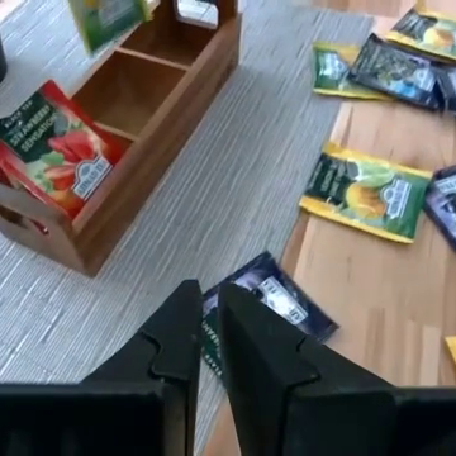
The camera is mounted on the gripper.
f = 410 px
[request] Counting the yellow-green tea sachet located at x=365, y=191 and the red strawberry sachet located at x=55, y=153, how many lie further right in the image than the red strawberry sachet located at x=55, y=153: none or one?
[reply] One.
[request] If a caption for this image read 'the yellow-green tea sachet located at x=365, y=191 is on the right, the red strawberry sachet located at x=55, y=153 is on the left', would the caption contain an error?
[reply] No.
